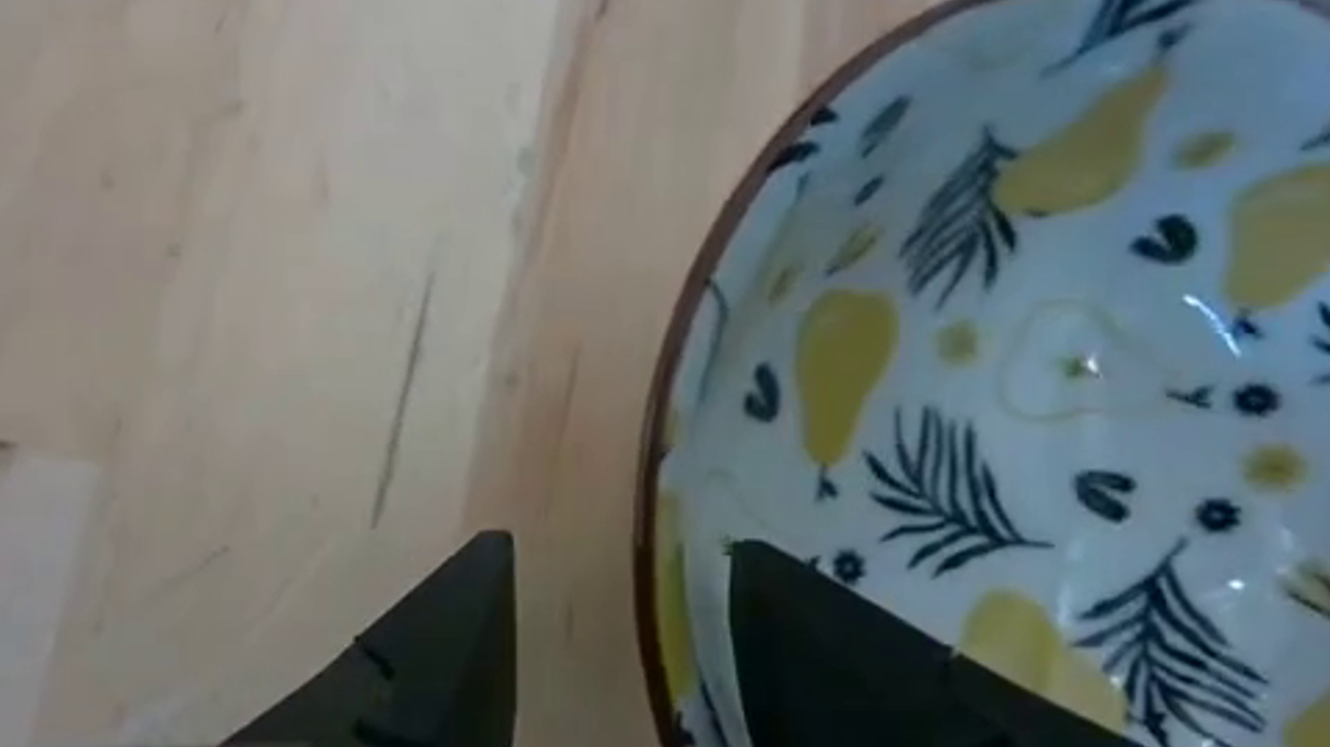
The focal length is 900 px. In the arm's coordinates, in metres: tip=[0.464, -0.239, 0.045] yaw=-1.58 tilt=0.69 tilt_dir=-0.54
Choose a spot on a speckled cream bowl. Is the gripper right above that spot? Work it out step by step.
Speckled cream bowl: at (1048, 367)
Spot straight below the gripper: (569, 584)
Gap right in the picture ≈ 0.071 m
Gap up in the picture ≈ 0.034 m
Picture right, in the arm's axes = (cos(yaw), sin(yaw)) = (cos(-1.58), sin(-1.58)) = (-0.009, -1.000)
Picture up, in the arm's axes = (-sin(yaw), cos(yaw)) = (1.000, -0.009)
Move = gap right × picture right + gap up × picture up = 0.071 × (-0.009, -1.000) + 0.034 × (1.000, -0.009) = (0.033, -0.071) m
New position = tip + move = (0.464, -0.239) + (0.033, -0.071) = (0.497, -0.310) m
Distance to move = √(0.033² + (-0.071)²) = 0.078 m
Lined up (within 0.02 m)? 0.078 ≥ 0.02, so no
